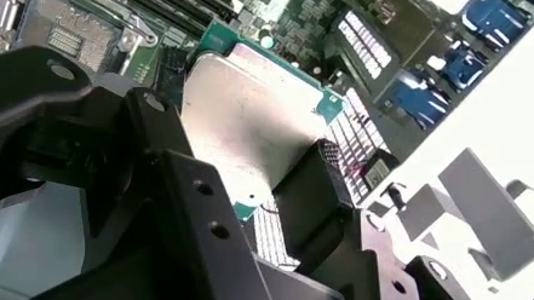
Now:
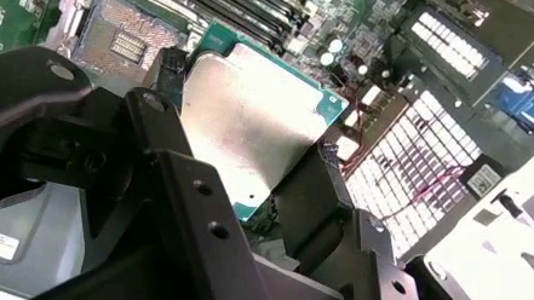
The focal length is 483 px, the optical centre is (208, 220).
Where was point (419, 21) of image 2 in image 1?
[345, 19]
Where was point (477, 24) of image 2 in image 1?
[385, 23]
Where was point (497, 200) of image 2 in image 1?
[385, 192]
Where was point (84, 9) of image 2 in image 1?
[19, 3]
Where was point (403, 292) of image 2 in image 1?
on the gripper
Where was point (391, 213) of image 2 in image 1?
hidden
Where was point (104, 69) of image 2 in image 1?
hidden
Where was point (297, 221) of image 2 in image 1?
on the gripper
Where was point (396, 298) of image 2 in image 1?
on the gripper
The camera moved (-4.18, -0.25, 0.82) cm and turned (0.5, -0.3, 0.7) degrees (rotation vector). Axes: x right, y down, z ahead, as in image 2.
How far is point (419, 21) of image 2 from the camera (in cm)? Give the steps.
In image 1: (345, 19)
Lens distortion: small
With the camera's turn undone = (345, 19) rotated by (-0.5, 0.3, -0.7) degrees = (345, 22)
Shift in x = 345 - 419 = -74 px
Pixels from centre = 345 - 208 = 137 px
Depth = (focal length × move right - pixels from centre × move ahead) / shift = (483 × (-4.18) - 137 × 0.82) / (-74) = (-2018.94 - 112.34) / (-74) = -2131.28 / (-74) = 28.8 cm
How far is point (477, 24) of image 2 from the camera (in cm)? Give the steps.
In image 1: (385, 23)
Lens distortion: small
With the camera's turn undone = (385, 23) rotated by (-0.5, 0.3, -0.7) degrees = (385, 25)
Shift in x = 385 - 477 = -92 px
Pixels from centre = 385 - 208 = 177 px
Depth = (focal length × move right - pixels from centre × move ahead) / shift = (483 × (-4.18) - 177 × 0.82) / (-92) = (-2018.94 - 145.14) / (-92) = -2164.08 / (-92) = 23.5 cm
